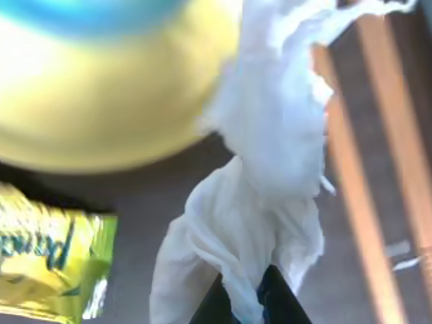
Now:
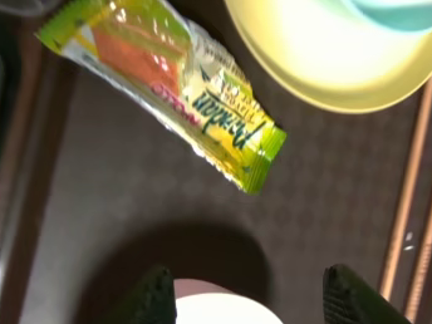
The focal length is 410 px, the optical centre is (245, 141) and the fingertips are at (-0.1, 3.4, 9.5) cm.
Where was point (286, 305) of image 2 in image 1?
out of view
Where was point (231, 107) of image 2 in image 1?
[11, 227]
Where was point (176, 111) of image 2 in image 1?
out of view
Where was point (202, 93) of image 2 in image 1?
out of view
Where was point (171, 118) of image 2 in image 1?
out of view
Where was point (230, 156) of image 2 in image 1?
[42, 287]
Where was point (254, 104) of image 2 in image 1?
[37, 208]
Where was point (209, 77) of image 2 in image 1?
out of view
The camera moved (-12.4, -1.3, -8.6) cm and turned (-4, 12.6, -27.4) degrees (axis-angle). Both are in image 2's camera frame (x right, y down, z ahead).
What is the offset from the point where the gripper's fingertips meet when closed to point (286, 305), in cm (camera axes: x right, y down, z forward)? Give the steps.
Same point in image 1: out of view, so can't triangulate
Depth ≈ 26.7 cm
Right of the camera = (x - centre x) · depth / focal length = (286 - 245) · 26.7 / 410 = 2.7 cm
Down from the camera = (y - centre y) · depth / focal length = (305 - 141) · 26.7 / 410 = 10.7 cm
Offset = (right, down, depth) - fingertips = (2.7, 10.7, 26.7) - (-0.1, 3.4, 9.5) = (2.8, 7.3, 17.2) cm
Between the fingers? no
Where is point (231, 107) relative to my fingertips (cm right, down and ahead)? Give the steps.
Same point in image 1: (11, 227)
Lens distortion: small
Corrected for the turn = (11, 227) rotated by (4, -12.6, 27.4) degrees = (-134, 50)
Parallax in x = -134 - 231 = -365 px
Pixels from centre = -134 - 245 = -379 px
Depth = (focal length · move right - pixels from centre · move ahead) / parallax = (410 · (-12.4) - (-379) · (-8.6)) / (-365) = (-5084 - 3259.4) / (-365) = -8343.4 / (-365) = 22.9 cm
Right of the camera = (x - centre x) · depth / focal length = (231 - 245) · 22.9 / 410 = -0.8 cm
Down from the camera = (y - centre y) · depth / focal length = (107 - 141) · 22.9 / 410 = -1.9 cm
Offset = (right, down, depth) - fingertips = (-0.8, -1.9, 22.9) - (-0.1, 3.4, 9.5) = (-0.7, -5.3, 13.4) cm
Between the fingers? no
